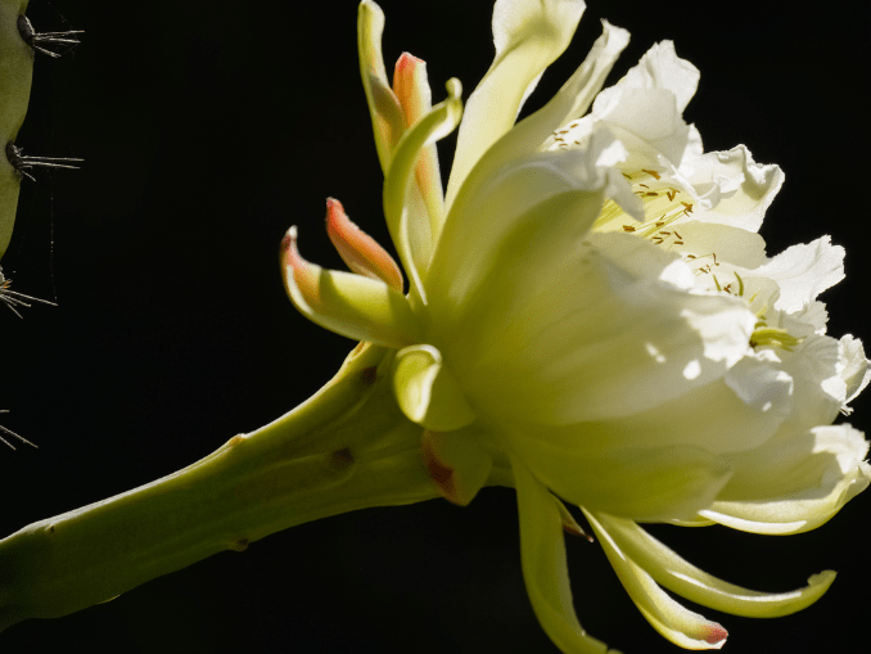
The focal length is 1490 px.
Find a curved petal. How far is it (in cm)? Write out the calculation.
Position in the image: (700, 578)
Opposite edges: (590, 522), (800, 609)
Span in pixels = sqrt((800 - 590)**2 + (609 - 522)**2) = 227 px
Physical span ~ 4.2 cm
Depth = focal length * physical span / span in pixels = 1490 * 4.2 / 227 = 27.6 cm
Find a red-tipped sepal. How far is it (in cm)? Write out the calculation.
Position in the image: (346, 300)
Opposite edges: (279, 264), (415, 337)
Span in pixels = sqrt((415 - 279)**2 + (337 - 264)**2) = 154 px
Physical span ~ 2.6 cm
Depth = focal length * physical span / span in pixels = 1490 * 2.6 / 154 = 25.2 cm
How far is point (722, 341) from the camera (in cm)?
25.1
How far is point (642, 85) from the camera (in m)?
0.28
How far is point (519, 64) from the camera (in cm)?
27.8
